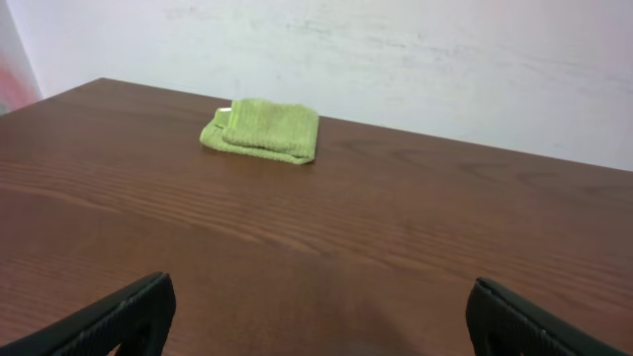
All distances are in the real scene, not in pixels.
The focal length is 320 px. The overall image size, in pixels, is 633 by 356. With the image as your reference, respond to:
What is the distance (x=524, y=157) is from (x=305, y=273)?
491 millimetres

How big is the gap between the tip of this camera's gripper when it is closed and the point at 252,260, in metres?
0.229

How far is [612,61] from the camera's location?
52.1 cm

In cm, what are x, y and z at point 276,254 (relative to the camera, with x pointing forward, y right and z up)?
(32.0, -4.3, -7.6)

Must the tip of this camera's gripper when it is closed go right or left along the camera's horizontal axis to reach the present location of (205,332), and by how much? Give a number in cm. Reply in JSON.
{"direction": "left", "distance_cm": 8.7}

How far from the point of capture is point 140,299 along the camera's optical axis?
7.9 centimetres

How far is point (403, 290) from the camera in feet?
0.990

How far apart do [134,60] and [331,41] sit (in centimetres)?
39.8

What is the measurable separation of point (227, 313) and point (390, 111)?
47.5 cm

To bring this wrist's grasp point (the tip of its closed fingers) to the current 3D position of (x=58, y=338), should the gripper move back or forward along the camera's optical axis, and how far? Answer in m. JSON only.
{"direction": "back", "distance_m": 0.038}

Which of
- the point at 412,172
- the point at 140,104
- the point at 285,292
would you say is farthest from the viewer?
the point at 140,104

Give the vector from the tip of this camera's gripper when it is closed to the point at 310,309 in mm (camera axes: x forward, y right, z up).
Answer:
(178, -7, -78)

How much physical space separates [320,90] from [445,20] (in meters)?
0.242

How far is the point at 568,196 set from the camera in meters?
0.483

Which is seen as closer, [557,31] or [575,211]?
[575,211]

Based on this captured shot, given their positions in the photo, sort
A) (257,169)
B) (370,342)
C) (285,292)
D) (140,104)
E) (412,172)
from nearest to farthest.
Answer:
(370,342) < (285,292) < (257,169) < (412,172) < (140,104)

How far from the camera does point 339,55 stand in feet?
1.898

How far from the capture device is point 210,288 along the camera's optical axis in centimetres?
27.9

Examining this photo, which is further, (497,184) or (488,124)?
(488,124)

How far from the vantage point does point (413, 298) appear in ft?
0.970

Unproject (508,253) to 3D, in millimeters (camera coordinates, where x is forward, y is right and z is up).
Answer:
(360, 214, -85)

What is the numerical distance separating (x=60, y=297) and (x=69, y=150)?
0.252m

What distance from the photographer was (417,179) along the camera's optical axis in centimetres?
46.9

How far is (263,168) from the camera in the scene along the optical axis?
0.447 meters

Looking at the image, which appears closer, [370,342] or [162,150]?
[370,342]

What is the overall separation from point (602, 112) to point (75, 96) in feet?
3.081

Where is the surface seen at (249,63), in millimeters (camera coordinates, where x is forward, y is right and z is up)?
(608, -132, 217)
